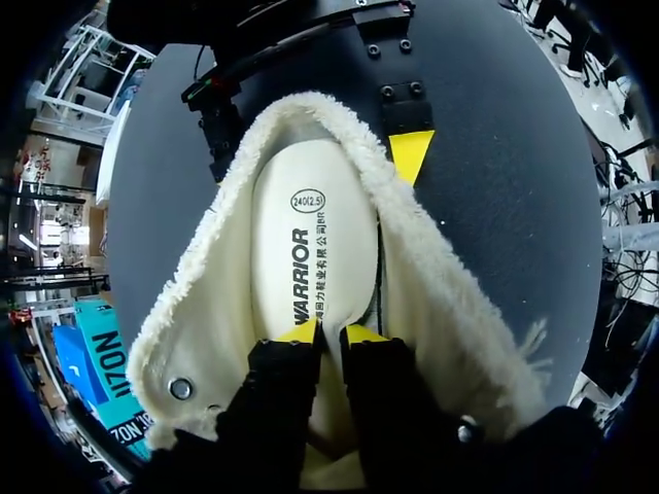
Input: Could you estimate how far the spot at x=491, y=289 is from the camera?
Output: ~9.6 cm.
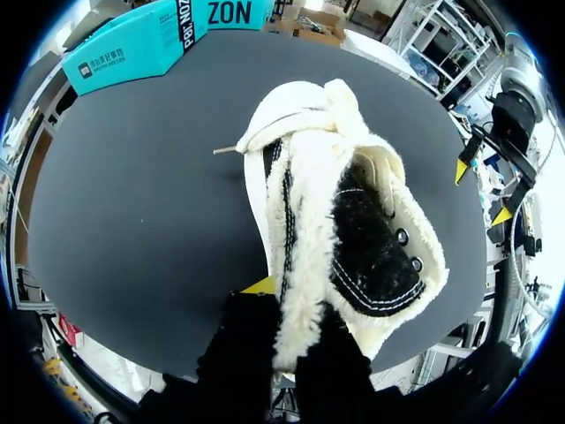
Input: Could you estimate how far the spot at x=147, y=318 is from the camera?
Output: ~13.7 cm.
